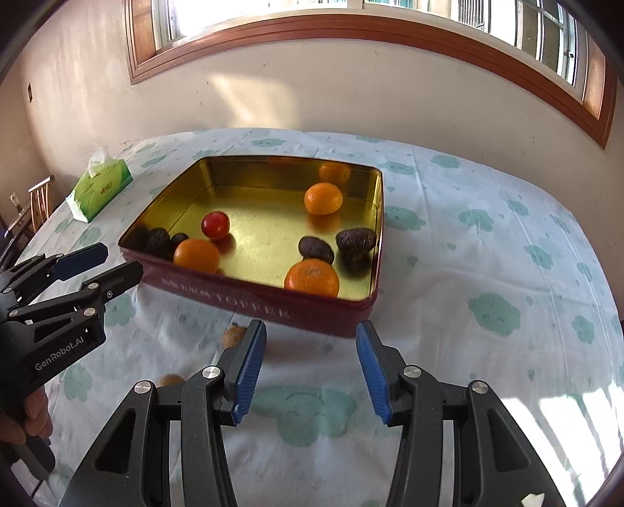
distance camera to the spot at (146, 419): 5 cm
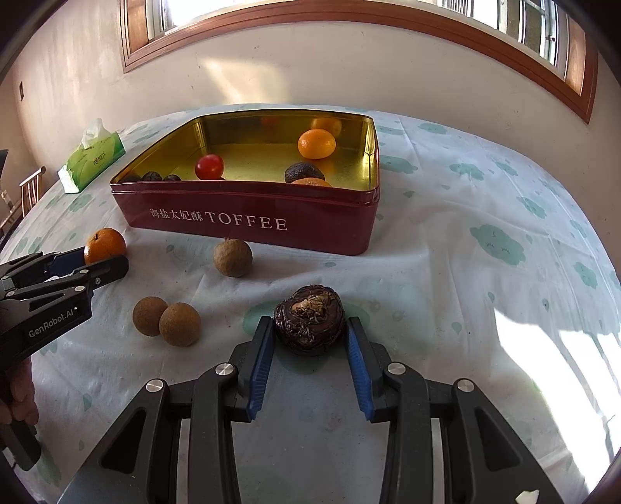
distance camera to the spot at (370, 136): 22 cm
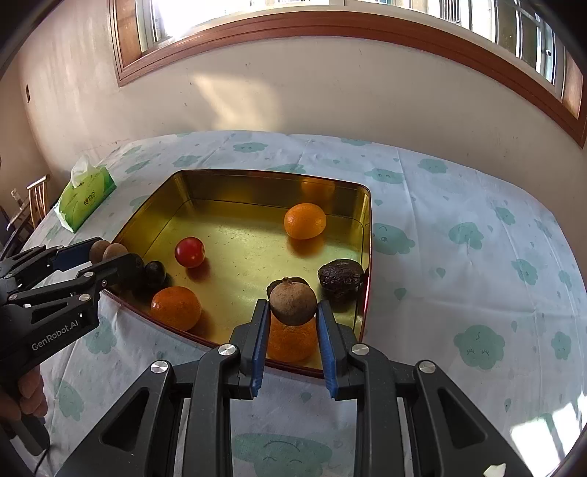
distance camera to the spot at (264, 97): 47 cm
